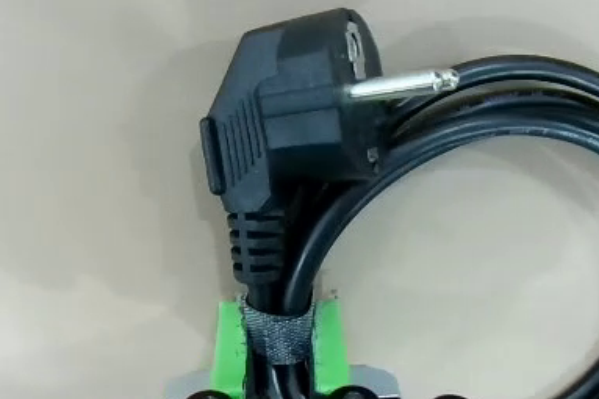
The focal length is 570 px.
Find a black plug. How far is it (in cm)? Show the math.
Pixel: (293, 122)
Edges: (229, 68), (351, 180)
Span in the image = √((351 − 229)² + (180 − 68)²) = 166 px
Real span ≈ 3.5 cm
Depth = focal length × real span / span in the image = 570 × 3.5 / 166 = 12.0 cm
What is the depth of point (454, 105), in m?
0.141
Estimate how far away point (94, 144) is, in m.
0.140
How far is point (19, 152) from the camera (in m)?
0.139
